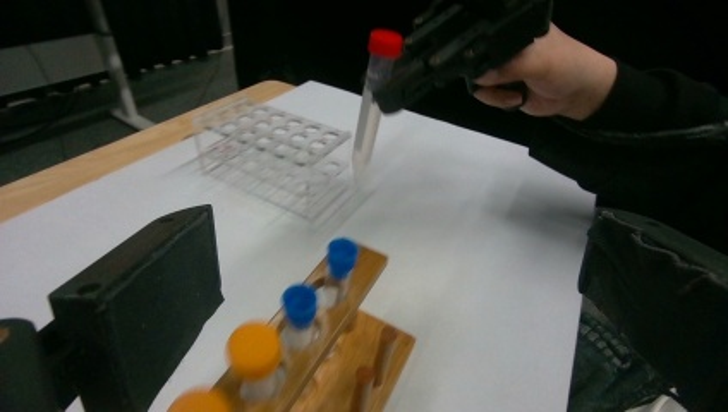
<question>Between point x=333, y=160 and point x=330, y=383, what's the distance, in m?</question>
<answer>Roughly 0.233 meters.</answer>
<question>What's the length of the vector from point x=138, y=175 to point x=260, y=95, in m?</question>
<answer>Roughly 0.300 meters.</answer>
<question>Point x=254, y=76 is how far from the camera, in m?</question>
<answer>Roughly 1.597 meters.</answer>
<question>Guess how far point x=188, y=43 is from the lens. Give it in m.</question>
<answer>Roughly 2.328 meters.</answer>
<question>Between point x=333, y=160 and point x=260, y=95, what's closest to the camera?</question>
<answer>Point x=333, y=160.</answer>
